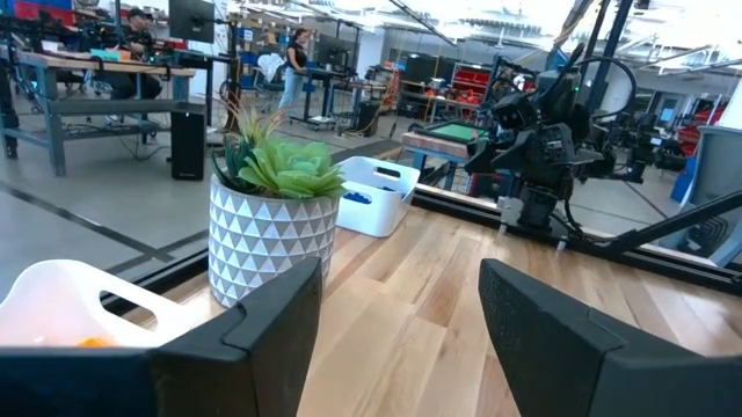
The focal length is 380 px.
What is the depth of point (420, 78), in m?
5.056
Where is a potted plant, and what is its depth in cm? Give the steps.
Location: (276, 189)
Opposite edges: (210, 206), (336, 209)
Size in pixels = sqrt((336 - 210)^2 + (209 - 206)^2) = 126 px
Actual size: about 11.9 cm
Depth = focal length * actual size / size in pixels = 380 * 11.9 / 126 = 35.9 cm
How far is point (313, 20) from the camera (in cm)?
494.3
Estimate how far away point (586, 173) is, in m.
0.569
